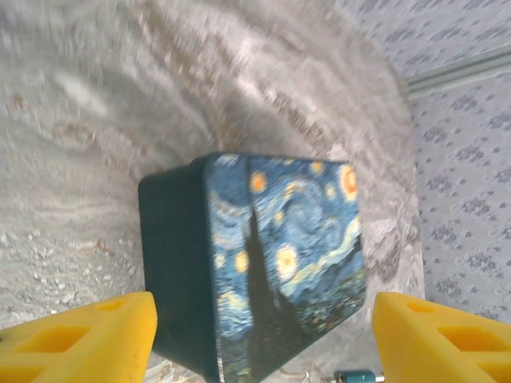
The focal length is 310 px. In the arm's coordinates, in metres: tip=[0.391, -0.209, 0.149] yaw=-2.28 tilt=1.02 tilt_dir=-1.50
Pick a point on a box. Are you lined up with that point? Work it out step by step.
Box: pixel (254, 271)
Spot straight below the gripper: (89, 281)
Offset right in the picture ~ 0.061 m
Offset up in the picture ~ 0.007 m
Picture right, in the arm's axes = (cos(yaw), sin(yaw)) = (cos(-2.28), sin(-2.28)) = (-0.651, -0.759)
Picture up, in the arm's axes = (-sin(yaw), cos(yaw)) = (0.759, -0.651)
Move = offset right * picture right + offset up * picture up = 0.061 * (-0.651, -0.759) + 0.007 * (0.759, -0.651) = (-0.034, -0.051) m
Target = tip + move = (0.391, -0.209) + (-0.034, -0.051) = (0.357, -0.260) m
Distance to move = sqrt((-0.034)**2 + (-0.051)**2) = 0.061 m
Lined up (within 0.02 m)? 0.061 >= 0.02, so no
